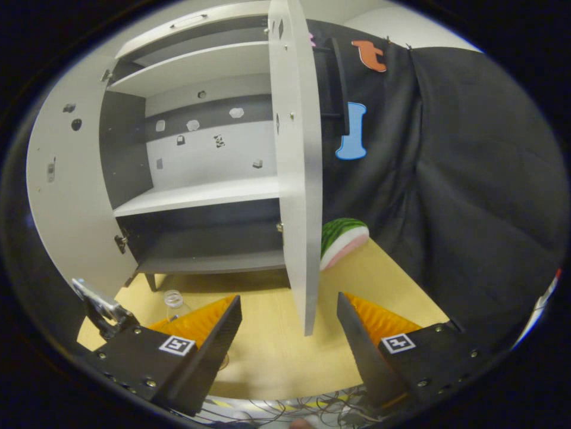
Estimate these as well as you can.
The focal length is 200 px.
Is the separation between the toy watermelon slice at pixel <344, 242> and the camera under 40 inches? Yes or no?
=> Yes
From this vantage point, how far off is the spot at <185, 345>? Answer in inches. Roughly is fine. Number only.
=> 2
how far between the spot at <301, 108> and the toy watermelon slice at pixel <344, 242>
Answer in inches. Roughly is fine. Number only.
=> 22
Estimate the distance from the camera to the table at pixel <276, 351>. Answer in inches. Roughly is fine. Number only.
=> 13
